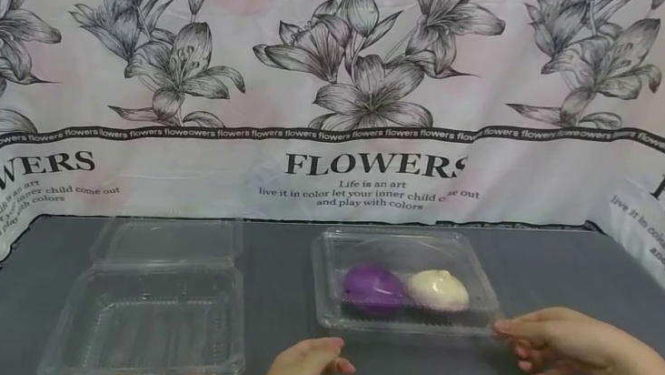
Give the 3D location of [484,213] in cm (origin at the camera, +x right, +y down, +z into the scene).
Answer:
(25.5, 4.8, 83.6)

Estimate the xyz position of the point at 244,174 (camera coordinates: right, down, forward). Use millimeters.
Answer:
(-150, -23, 740)

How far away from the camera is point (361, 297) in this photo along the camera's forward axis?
0.646 metres

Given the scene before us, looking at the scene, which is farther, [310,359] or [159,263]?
[159,263]

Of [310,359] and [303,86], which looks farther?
[303,86]

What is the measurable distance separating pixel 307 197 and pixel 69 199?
0.423 m

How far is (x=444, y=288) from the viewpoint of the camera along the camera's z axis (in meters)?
0.634

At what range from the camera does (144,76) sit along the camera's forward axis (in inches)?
23.58

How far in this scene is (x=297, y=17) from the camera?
0.597 meters

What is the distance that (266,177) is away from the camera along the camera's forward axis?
743 mm

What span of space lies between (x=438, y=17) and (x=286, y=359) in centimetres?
52.3

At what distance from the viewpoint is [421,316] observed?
2.099 ft

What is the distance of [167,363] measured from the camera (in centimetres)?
53.5

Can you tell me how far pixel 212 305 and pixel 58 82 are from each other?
1.393ft

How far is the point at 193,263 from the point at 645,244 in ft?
2.316

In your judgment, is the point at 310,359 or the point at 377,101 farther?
the point at 377,101

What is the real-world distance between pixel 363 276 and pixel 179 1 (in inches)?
19.61

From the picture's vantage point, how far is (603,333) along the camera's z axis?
0.517 m

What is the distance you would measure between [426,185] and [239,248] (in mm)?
338

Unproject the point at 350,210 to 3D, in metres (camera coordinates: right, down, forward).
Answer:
(0.029, 0.045, 0.813)

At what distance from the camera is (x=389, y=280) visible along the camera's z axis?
0.668 m
